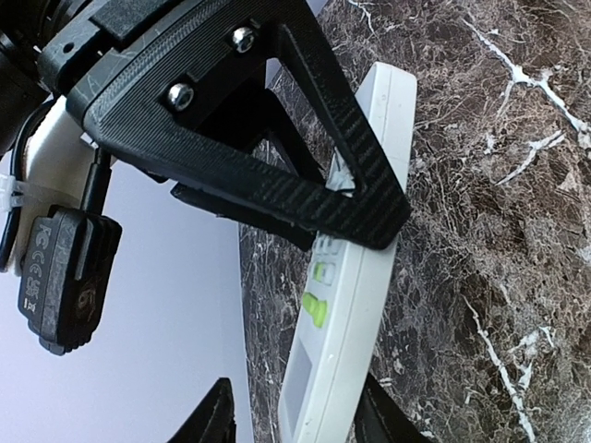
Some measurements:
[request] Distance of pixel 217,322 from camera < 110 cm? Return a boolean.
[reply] true
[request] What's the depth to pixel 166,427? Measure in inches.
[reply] I'd say 18.4 in.
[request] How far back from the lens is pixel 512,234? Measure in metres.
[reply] Estimated at 0.201 m.
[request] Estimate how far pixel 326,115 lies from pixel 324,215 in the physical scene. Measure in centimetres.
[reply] ~2.5 cm
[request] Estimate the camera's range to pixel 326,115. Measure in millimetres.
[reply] The depth is 74 mm.
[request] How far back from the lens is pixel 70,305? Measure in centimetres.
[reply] Close to 8.9 cm.
